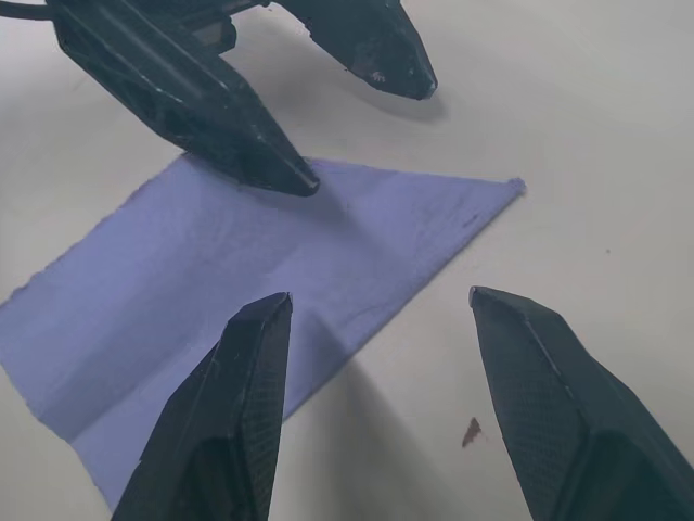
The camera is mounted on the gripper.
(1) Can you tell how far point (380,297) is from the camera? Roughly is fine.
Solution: about 5 inches
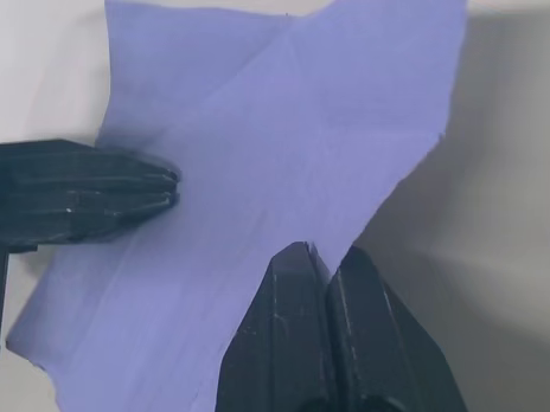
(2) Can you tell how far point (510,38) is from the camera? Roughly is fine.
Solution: about 4 inches
